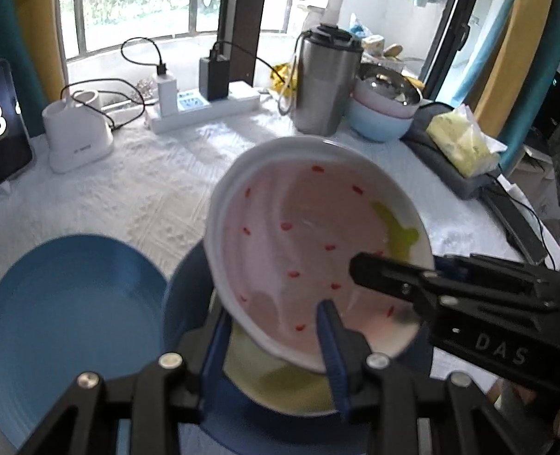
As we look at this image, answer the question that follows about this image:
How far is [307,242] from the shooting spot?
0.567ft

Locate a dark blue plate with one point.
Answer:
[274,438]

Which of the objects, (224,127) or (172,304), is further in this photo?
(224,127)

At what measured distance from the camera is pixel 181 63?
1470mm

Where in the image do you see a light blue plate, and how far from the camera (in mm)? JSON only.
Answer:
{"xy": [65, 327], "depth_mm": 171}

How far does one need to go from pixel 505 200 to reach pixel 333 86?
13.77 inches

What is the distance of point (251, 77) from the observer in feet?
1.827

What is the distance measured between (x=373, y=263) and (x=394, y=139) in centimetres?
35.5

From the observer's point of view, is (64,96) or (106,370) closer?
(106,370)

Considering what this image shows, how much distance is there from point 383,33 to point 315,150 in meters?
2.608

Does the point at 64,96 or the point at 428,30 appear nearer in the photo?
the point at 64,96

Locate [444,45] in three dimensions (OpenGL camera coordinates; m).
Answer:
(0.608, 0.675, -0.753)

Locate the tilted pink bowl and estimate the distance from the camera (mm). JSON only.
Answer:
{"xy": [310, 244], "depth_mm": 173}

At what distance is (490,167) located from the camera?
14.85 inches

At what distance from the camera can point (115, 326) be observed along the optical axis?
0.601 feet

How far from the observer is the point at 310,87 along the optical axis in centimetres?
35.5

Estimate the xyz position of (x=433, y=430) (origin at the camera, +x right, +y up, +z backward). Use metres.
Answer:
(0.049, -0.062, -0.062)

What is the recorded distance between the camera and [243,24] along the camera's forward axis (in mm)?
450

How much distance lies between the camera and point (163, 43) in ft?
4.744
